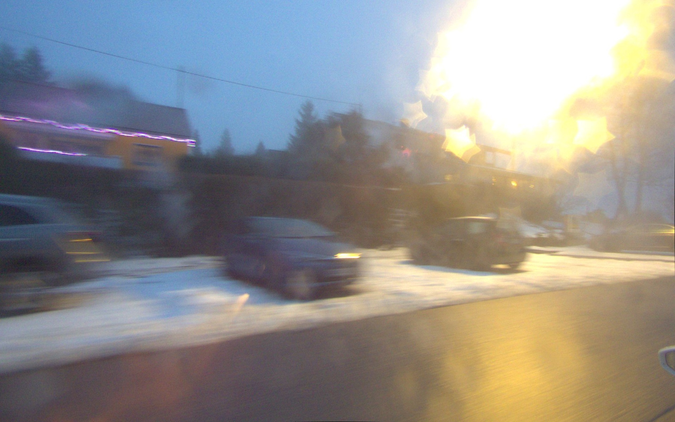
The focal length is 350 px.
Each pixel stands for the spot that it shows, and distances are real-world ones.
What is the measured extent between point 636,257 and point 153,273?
1584cm

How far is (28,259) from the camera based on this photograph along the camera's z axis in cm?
487

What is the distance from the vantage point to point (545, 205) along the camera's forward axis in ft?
89.4

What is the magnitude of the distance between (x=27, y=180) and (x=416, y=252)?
1021 cm

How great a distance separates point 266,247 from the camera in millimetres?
6420

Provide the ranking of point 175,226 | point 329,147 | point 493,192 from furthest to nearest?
point 493,192 > point 329,147 > point 175,226

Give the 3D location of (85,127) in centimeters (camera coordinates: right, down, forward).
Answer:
(-1506, -490, 2051)

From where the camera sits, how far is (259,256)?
21.6 ft

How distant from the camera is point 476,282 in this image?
7.18 meters

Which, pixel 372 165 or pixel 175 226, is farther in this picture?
pixel 372 165

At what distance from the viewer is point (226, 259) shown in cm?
826

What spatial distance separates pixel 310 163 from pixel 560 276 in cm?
873

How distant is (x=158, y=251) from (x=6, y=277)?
4748 millimetres

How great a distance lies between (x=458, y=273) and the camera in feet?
27.2

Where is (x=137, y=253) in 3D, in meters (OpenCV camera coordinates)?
(-5.34, 1.00, 9.14)

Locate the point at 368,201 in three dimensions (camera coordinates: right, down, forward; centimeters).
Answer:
(107, -43, 1282)

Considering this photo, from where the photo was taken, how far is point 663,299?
20.7 ft

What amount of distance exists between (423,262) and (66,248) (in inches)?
334

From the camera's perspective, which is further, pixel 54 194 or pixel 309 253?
pixel 54 194

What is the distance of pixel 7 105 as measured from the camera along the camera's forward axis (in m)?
18.8

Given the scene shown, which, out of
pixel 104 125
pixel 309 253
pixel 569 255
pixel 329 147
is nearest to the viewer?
pixel 309 253

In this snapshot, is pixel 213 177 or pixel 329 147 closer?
pixel 213 177

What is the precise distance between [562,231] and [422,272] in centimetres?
1605
